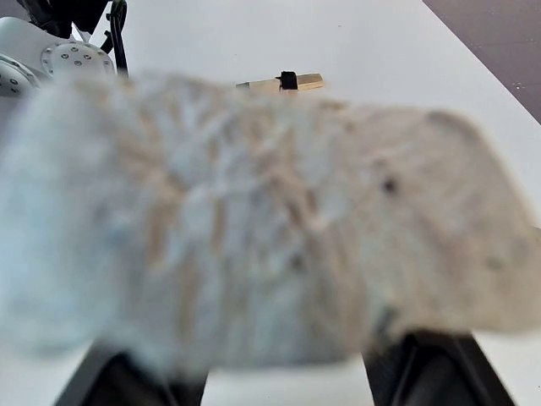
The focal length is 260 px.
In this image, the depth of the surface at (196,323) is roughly 3.0 in.
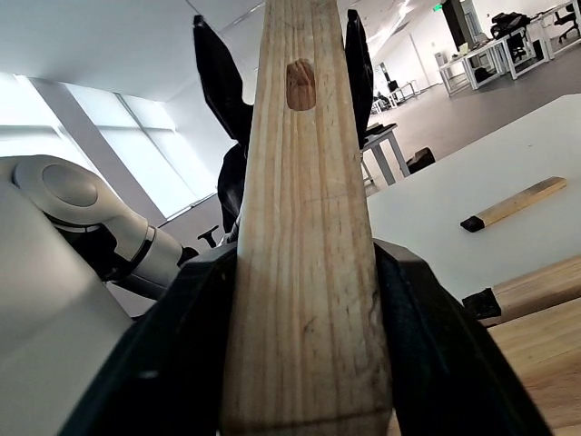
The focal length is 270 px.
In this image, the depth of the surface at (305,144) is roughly 4.0 in.
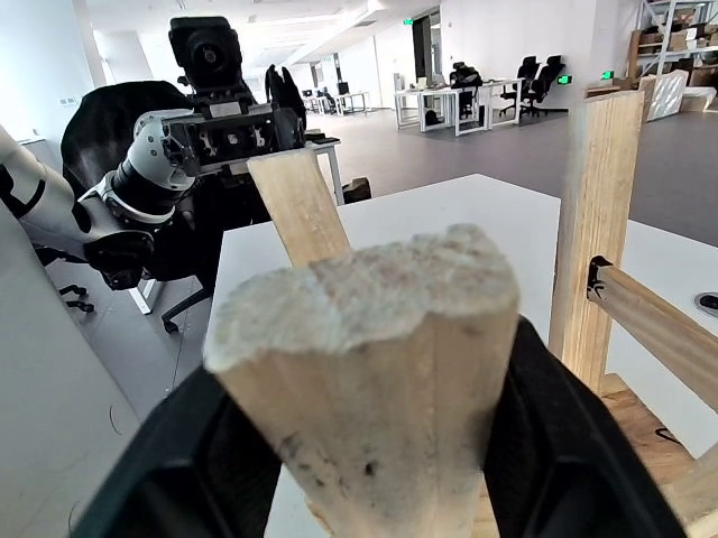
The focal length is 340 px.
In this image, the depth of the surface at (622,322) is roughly 6.2 in.
